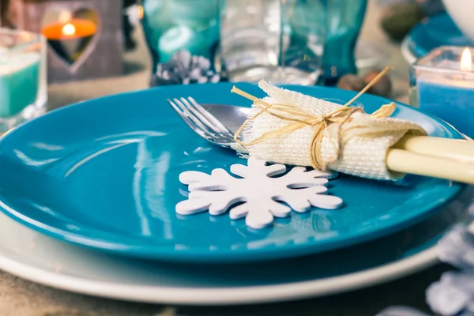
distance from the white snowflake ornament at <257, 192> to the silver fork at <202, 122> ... 111 millimeters
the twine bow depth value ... 560 millimeters
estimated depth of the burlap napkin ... 543 millimeters
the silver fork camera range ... 625 millimeters
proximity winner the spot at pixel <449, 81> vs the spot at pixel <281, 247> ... the spot at pixel <281, 247>
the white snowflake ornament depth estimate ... 526 millimeters
